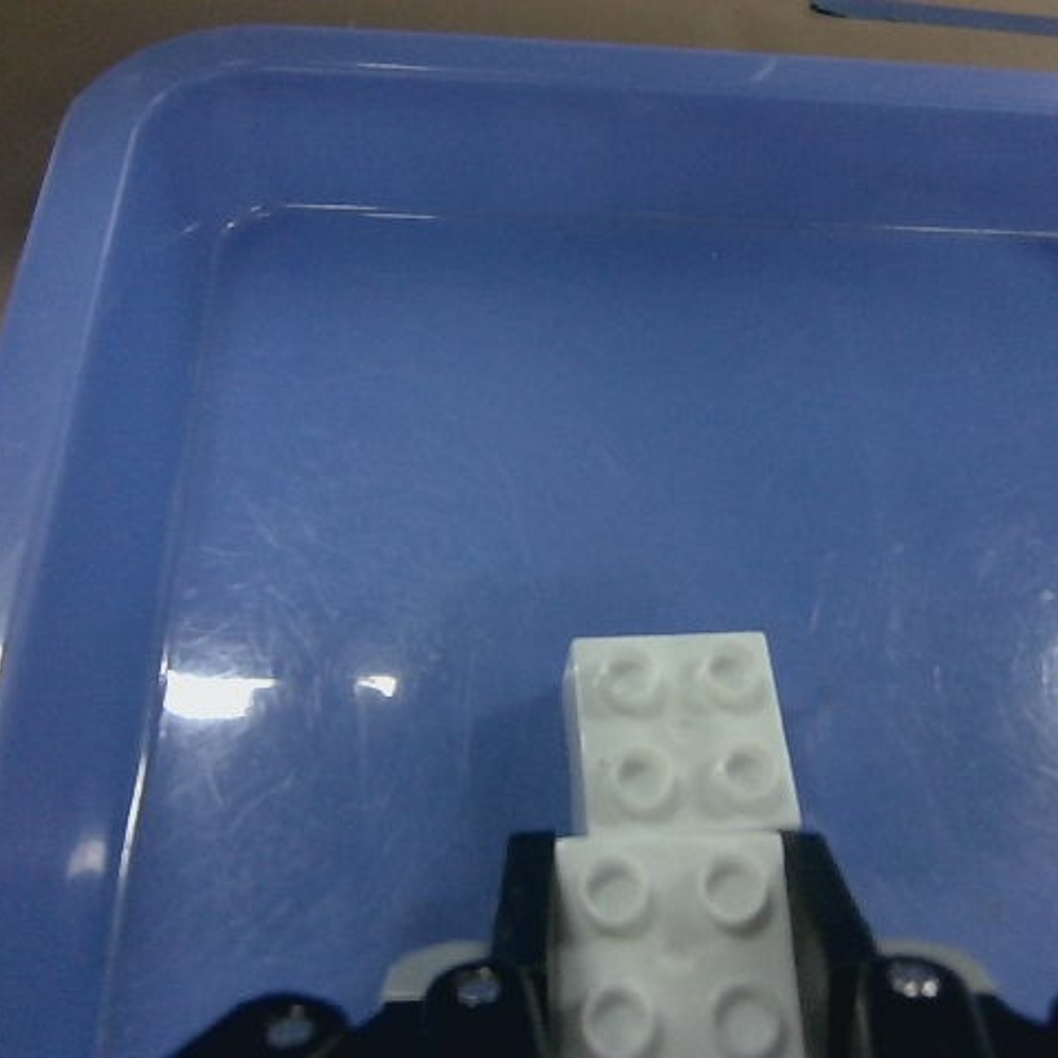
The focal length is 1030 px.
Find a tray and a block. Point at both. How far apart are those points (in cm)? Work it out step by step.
Tray: at (426, 362), depth ≈ 21.5 cm
Block: at (677, 743), depth ≈ 15.6 cm
Difference in the image plane ≈ 8.3 cm
Depth difference = 21.5 - 15.6 = 5.9 cm
Distance = √(difference in the image plane² + depth difference²) = √(8.3² + 5.9²) = 10.2 cm
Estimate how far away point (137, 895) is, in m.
0.155
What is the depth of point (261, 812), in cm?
16.4
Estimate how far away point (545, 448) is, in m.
0.207
